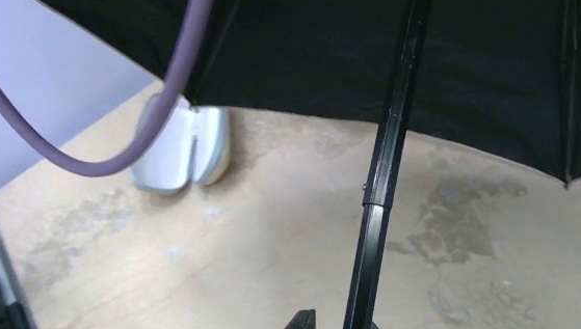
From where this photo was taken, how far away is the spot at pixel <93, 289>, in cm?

approximately 58cm

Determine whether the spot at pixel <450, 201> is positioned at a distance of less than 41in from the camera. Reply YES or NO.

YES

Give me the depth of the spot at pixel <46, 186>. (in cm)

approximately 74cm

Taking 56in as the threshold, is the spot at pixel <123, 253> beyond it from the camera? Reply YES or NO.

NO

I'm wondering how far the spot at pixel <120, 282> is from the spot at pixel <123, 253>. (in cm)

approximately 4cm

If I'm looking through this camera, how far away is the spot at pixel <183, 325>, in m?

approximately 0.51m

